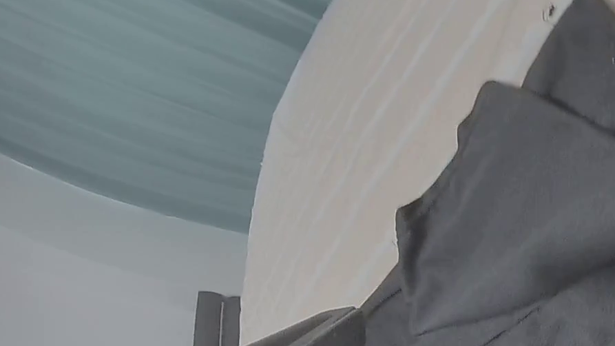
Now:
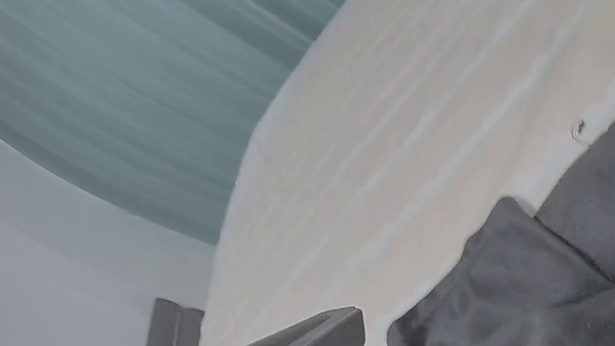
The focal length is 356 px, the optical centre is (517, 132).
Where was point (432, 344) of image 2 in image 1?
[433, 230]
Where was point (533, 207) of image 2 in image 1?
[515, 85]
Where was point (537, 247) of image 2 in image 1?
[521, 114]
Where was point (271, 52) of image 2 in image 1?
[284, 39]
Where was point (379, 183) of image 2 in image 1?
[386, 113]
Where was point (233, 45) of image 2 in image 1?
[244, 37]
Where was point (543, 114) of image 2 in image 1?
[520, 10]
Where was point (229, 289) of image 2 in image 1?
[264, 258]
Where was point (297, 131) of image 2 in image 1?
[313, 99]
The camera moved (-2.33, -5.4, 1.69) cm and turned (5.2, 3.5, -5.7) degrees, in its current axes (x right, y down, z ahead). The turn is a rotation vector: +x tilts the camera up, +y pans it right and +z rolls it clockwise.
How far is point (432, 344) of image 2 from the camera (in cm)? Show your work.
In image 1: (433, 230)
Lens distortion: too large to triangulate
Depth ~ 19.3 cm
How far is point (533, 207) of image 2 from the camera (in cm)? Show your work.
In image 1: (515, 85)
Lens distortion: small
Without the rotation = (515, 85) rotated by (-5.2, -3.5, 5.7) degrees = (496, 116)
Parallax in y = 116 - 207 = -91 px
Pixels from centre = 116 - 132 = -16 px
Depth = (focal length * move down - pixels from centre * move ahead) / parallax = (356 * (-5.4) - (-16) * 1.69) / (-91) = (-1922.4 - (-27.04)) / (-91) = -1895.36 / (-91) = 20.8 cm
